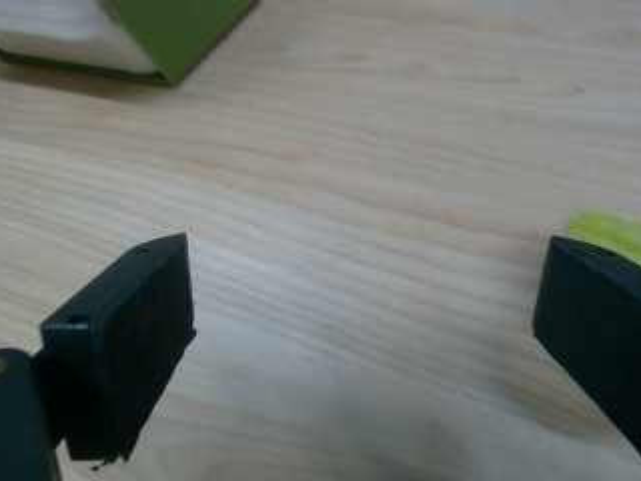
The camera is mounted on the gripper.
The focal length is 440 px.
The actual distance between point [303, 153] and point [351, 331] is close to 9.4cm.
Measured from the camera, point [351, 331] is 14.5cm away.
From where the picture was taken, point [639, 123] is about 20.5cm away.
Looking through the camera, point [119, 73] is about 24.9cm away.
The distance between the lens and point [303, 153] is 20.4cm.
